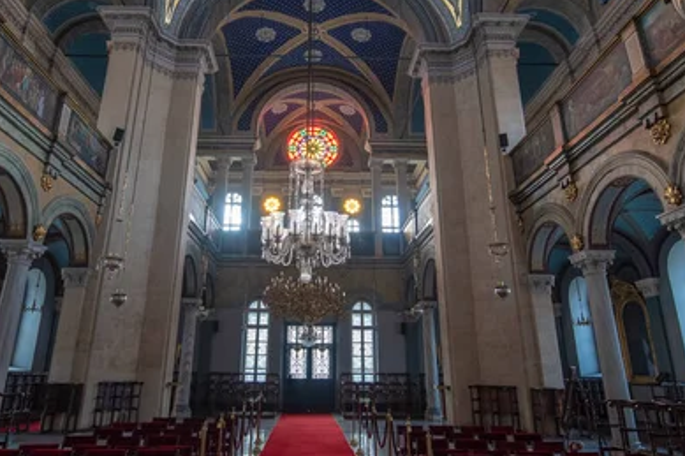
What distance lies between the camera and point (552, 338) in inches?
378

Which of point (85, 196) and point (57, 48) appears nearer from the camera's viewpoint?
point (85, 196)

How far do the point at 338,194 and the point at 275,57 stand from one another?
24.0 ft

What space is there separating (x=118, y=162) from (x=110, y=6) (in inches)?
158

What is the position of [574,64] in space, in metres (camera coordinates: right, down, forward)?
(5.70, -4.05, 12.14)

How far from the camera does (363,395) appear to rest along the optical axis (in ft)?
50.5

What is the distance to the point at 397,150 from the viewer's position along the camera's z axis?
18117 millimetres

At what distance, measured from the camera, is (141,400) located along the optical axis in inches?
392

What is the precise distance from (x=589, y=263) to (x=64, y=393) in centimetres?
940

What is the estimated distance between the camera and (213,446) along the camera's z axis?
621 cm

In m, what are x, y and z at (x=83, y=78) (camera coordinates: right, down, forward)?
(-7.51, -4.34, 13.65)

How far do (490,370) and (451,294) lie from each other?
5.63ft

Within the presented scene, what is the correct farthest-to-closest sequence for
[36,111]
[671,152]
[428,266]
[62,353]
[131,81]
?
[428,266], [131,81], [62,353], [36,111], [671,152]

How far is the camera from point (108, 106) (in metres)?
10.6

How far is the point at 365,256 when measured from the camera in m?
18.6

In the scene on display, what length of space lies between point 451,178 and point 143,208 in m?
7.13

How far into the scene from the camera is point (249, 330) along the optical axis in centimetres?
1784

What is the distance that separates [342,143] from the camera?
22.6m

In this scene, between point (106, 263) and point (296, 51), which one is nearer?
point (106, 263)

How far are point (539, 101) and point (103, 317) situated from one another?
12748 millimetres

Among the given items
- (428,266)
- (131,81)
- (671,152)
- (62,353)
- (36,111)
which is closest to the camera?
(671,152)

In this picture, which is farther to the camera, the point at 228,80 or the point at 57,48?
the point at 228,80

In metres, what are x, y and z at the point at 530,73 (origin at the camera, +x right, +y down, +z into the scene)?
(5.70, -4.73, 14.93)
